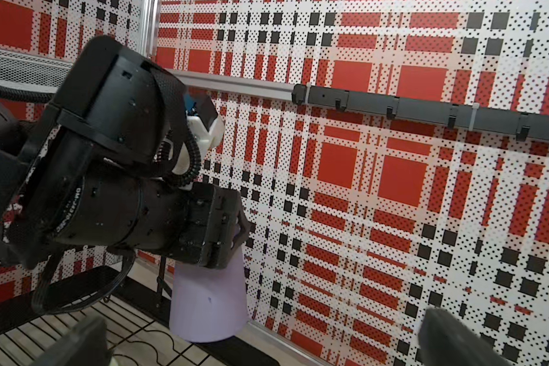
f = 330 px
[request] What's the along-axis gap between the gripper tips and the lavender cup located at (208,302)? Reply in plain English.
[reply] 17.5 cm in the pointing direction.
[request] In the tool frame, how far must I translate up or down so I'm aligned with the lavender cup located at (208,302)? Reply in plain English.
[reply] Go 19.0 cm down.
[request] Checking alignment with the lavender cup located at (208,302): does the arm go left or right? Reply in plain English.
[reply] The answer is left.
